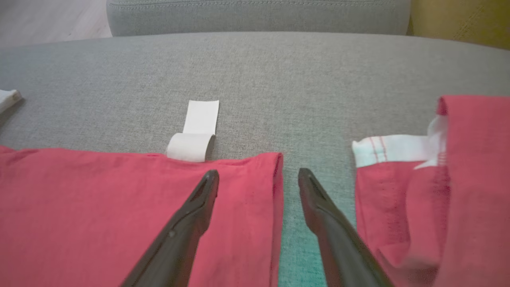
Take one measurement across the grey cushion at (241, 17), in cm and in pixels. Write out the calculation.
Actual span ≈ 51.5 cm
Edges: (108, 17), (408, 17)
Apparent span = 408 - 108 = 300 px
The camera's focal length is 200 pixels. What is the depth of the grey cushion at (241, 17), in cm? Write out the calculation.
Distance = focal length · actual span / apparent span = 200 · 51.5 / 300 = 34.3 cm
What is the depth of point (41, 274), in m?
0.110
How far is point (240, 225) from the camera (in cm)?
11.3
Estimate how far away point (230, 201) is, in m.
0.121
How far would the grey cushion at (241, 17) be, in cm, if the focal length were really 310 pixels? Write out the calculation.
Distance = focal length · actual span / apparent span = 310 · 51.5 / 300 = 53.2 cm
